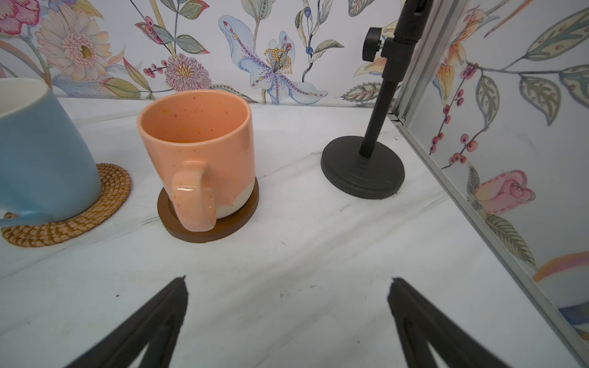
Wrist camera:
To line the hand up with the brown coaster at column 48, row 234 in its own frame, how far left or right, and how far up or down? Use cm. To line the gripper up with the brown coaster at column 48, row 234 in its own frame, it should move 22.7 cm to the left and 4.5 cm down.
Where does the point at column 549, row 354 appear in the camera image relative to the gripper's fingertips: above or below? The point at column 549, row 354 appears below the gripper's fingertips in the camera image.
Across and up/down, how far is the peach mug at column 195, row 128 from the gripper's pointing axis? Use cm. In the gripper frame, pointing the fingers straight at the peach mug at column 195, row 128 calls for a shift of 9.9 cm to the left and 3.3 cm up.
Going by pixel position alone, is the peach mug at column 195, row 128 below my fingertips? No.
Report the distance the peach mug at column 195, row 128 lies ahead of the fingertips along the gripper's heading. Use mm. Depth-wise, along the approach, the peach mug at column 195, row 128 lies in front of the fingers by 152 mm.
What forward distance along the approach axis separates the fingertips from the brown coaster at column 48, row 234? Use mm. The gripper's remaining advance to be level with the brown coaster at column 48, row 234 is 86 mm.
